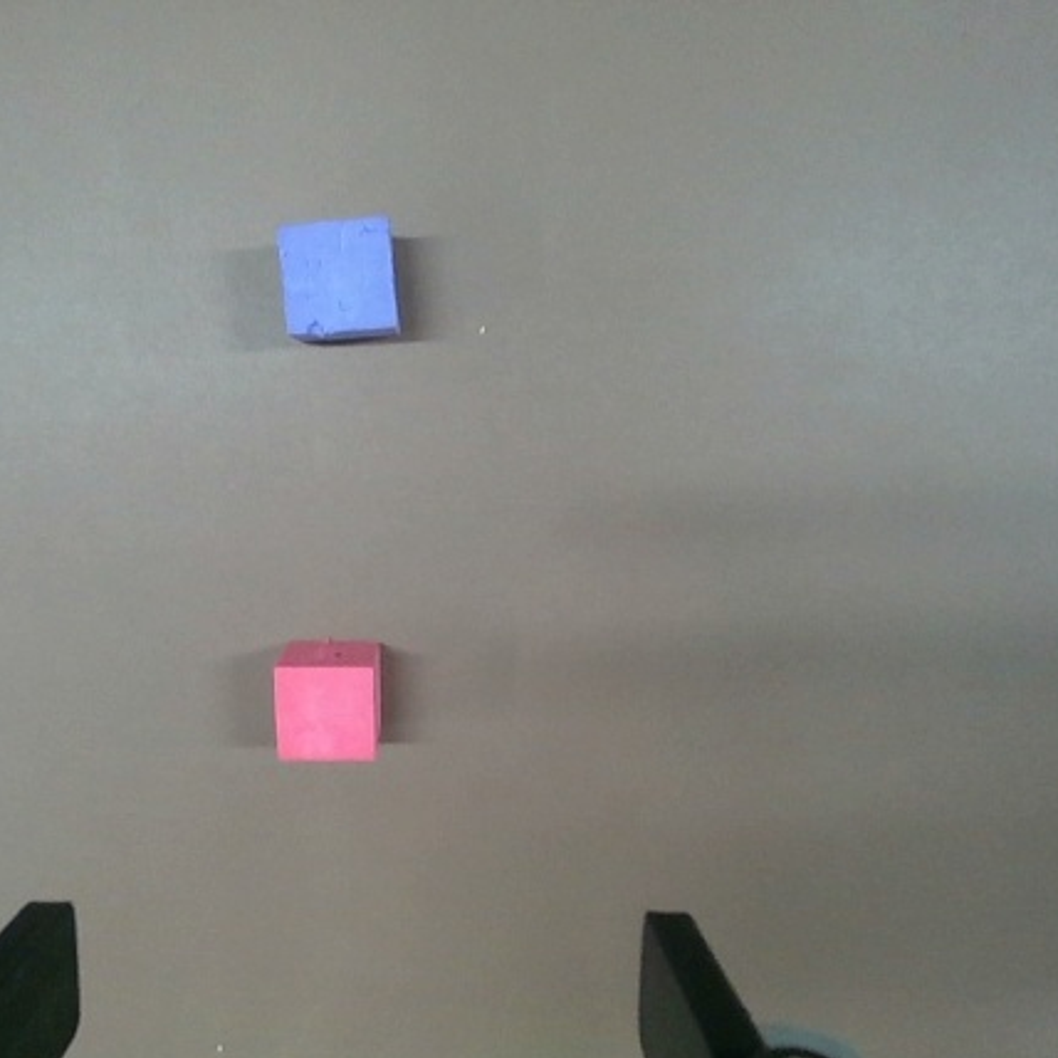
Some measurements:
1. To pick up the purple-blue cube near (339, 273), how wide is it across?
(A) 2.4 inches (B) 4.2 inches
(A) 2.4 inches
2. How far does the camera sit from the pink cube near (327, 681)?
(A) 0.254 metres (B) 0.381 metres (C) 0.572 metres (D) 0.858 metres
(C) 0.572 metres
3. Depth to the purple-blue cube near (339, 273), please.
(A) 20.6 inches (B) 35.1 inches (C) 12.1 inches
(A) 20.6 inches
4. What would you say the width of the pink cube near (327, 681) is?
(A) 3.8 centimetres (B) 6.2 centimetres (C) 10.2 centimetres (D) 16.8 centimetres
(B) 6.2 centimetres
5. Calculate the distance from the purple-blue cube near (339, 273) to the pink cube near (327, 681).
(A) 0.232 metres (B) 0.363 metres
(A) 0.232 metres
